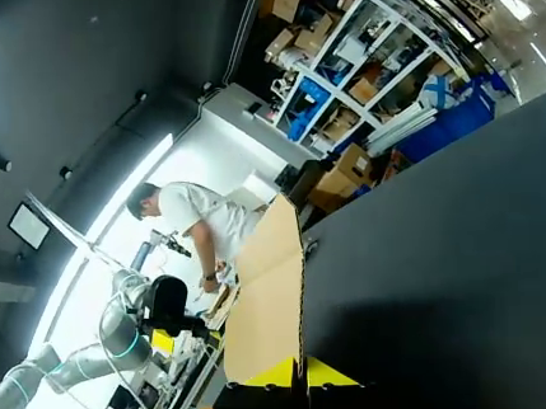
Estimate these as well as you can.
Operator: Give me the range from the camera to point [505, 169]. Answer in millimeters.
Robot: 201 mm
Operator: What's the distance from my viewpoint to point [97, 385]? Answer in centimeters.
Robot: 225.5 cm
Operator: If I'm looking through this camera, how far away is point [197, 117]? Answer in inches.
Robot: 148.9 in
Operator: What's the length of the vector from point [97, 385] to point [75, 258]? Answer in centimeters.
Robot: 162.2 cm
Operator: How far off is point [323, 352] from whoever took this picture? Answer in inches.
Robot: 11.5 in
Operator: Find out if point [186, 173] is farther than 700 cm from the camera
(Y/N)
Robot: N
